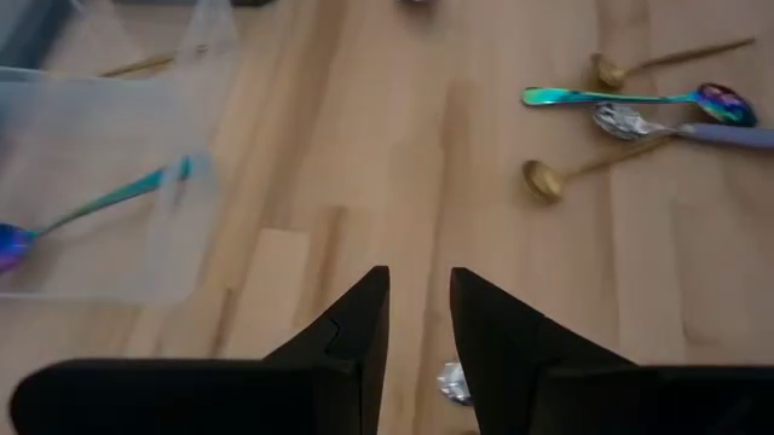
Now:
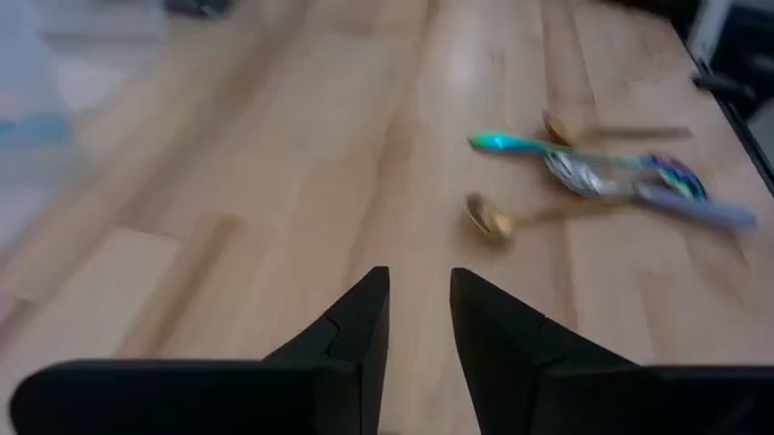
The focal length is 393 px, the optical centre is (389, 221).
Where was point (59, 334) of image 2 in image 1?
[257, 308]
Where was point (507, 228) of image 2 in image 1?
[556, 187]
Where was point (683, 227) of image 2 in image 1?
[724, 157]
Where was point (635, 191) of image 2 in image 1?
[678, 128]
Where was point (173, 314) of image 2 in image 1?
[322, 287]
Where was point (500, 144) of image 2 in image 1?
[549, 101]
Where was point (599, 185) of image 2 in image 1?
[642, 126]
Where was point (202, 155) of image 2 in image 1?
[303, 154]
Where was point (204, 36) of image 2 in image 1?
[268, 26]
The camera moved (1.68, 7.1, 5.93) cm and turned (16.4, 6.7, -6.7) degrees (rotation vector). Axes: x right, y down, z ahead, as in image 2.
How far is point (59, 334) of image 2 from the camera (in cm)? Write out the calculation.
Same point in image 1: (257, 308)
Lens distortion: small
Without the rotation = (257, 308) rotated by (-16.4, -6.7, 6.7) degrees = (167, 423)
Shift in x = 167 − 59 = 108 px
Pixels from centre = 167 − 389 = -222 px
Depth = (focal length × move right − pixels from centre × move ahead) / shift = (393 × 1.68 − (-222) × 5.93) / 108 = (660.24 − (-1316.46)) / 108 = 1976.7 / 108 = 18.3 cm
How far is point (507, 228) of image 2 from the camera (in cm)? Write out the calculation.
Same point in image 1: (556, 187)
Lens distortion: small
Without the rotation = (556, 187) rotated by (-16.4, -6.7, 6.7) degrees = (503, 317)
Shift in y = 317 − 228 = 89 px
Pixels from centre = 317 − 221 = 96 px
Depth = (focal length × move down − pixels from centre × move ahead) / shift = (393 × 7.1 − 96 × 5.93) / 89 = (2790.3 − 569.28) / 89 = 2221.02 / 89 = 25.0 cm
